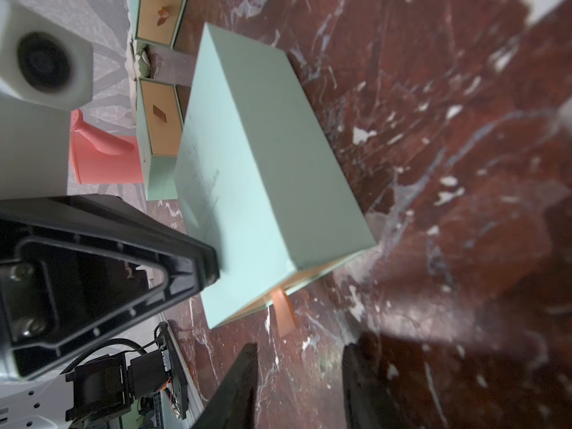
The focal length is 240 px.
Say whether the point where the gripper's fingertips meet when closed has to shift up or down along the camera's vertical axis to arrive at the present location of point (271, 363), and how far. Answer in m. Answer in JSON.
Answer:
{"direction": "down", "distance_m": 0.036}

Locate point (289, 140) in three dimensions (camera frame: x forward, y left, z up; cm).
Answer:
(8.6, -0.1, 2.4)

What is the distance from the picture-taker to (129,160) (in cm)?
50.4

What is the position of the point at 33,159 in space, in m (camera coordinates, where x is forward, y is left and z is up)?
(0.124, 0.122, 0.025)

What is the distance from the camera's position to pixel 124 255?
97 mm

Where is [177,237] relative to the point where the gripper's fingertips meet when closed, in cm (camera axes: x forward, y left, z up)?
(1.4, 5.3, 4.2)

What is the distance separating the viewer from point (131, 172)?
516 mm

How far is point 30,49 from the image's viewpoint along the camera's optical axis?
0.101 metres

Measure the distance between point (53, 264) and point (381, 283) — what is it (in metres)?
0.128

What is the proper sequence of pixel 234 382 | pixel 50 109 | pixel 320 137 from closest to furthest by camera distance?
pixel 234 382 → pixel 320 137 → pixel 50 109

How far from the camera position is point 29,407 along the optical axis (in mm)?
328

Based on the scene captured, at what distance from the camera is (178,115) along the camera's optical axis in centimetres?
26.8

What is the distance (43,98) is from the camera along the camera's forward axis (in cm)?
10.9

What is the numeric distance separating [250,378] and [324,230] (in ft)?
0.169

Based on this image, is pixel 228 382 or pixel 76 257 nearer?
pixel 228 382

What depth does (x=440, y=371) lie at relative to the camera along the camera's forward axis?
0.067m

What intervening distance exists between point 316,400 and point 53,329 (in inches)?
4.62

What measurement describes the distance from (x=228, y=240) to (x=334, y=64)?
7.4 cm

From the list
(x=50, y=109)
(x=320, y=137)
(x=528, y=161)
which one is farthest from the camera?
(x=50, y=109)

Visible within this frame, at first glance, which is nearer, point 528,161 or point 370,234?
point 528,161

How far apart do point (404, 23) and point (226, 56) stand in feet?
0.199

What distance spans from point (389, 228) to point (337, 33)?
0.068m

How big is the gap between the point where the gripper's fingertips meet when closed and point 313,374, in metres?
0.032

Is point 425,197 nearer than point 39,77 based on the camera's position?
Yes

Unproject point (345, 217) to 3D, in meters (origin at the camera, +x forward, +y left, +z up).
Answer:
(0.081, -0.020, -0.001)

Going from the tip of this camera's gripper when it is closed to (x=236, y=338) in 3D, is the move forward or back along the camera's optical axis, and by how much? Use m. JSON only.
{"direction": "forward", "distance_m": 0.103}

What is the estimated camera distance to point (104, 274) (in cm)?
12.3
